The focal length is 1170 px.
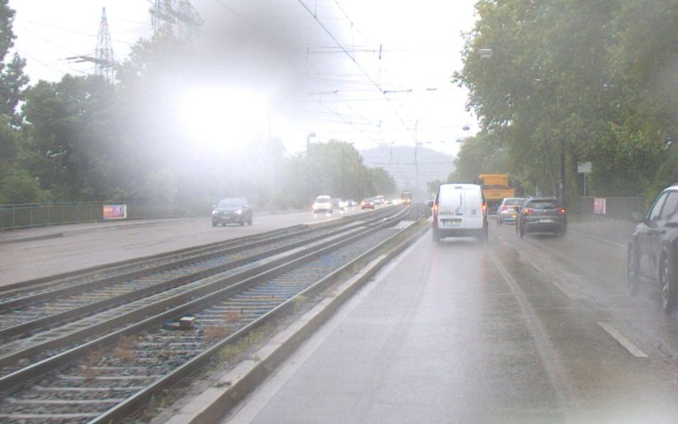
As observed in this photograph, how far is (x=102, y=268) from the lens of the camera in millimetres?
27754

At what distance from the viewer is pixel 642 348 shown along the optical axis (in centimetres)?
1137

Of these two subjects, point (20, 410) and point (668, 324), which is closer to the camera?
point (20, 410)

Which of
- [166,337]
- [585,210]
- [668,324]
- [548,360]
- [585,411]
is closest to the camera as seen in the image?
[585,411]

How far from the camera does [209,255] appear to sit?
120 ft

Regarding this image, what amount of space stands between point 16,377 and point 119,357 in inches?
42.8

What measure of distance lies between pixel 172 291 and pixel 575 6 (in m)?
29.7

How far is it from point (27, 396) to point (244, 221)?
5548 centimetres

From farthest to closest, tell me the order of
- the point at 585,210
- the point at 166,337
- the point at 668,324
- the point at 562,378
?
the point at 585,210 → the point at 166,337 → the point at 668,324 → the point at 562,378

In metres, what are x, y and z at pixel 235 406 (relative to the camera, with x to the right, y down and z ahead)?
(-0.73, 1.33, 8.61)

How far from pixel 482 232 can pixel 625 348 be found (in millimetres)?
23873

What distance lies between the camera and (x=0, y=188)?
189 ft

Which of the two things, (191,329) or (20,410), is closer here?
(20,410)

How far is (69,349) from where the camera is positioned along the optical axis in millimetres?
14319

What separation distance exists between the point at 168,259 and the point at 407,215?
23.5 ft

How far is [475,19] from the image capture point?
79.2 m

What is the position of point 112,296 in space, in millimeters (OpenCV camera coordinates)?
(-4195, 1500, 22612)

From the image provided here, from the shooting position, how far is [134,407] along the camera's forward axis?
32.2ft

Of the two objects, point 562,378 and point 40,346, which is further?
point 40,346

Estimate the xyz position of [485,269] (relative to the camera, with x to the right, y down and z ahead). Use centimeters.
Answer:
(443, 167, 3518)

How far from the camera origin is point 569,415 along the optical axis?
8023mm

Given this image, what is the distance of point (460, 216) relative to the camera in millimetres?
35357

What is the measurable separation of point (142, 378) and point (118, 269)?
16.8 meters
